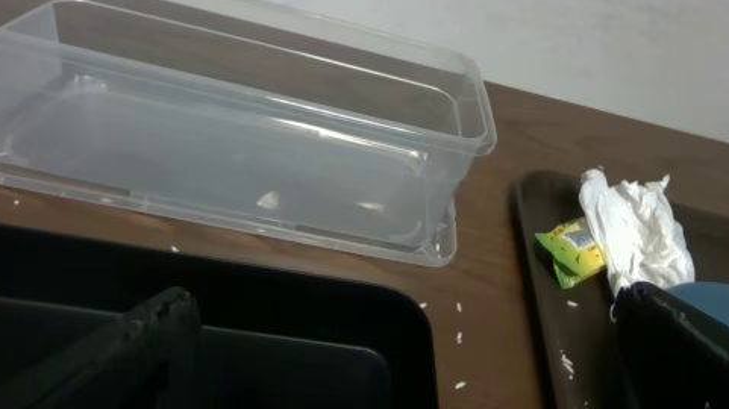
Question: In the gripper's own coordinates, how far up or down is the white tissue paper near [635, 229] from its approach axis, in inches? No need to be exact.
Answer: down: 6 inches

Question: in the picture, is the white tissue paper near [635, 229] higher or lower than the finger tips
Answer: higher

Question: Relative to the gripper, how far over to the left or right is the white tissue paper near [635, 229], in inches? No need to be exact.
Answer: right: 7 inches

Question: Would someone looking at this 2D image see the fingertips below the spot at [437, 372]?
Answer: no

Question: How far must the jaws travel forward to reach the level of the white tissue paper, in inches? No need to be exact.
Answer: 9 inches

